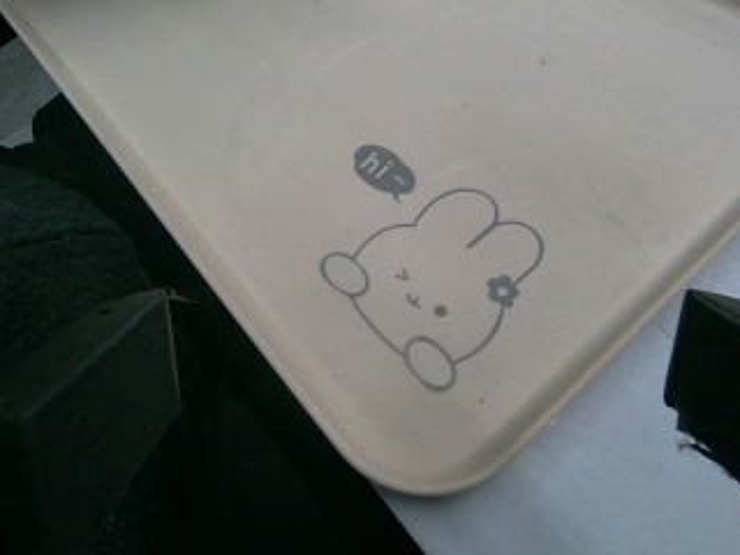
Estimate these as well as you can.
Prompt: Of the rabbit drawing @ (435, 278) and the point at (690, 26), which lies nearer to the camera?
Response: the rabbit drawing @ (435, 278)

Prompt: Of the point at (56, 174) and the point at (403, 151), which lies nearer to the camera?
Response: the point at (403, 151)

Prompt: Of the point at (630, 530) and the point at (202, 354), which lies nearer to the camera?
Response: the point at (630, 530)

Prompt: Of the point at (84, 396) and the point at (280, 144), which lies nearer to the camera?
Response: the point at (84, 396)

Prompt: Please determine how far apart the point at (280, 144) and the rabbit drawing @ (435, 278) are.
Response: 9.6 centimeters

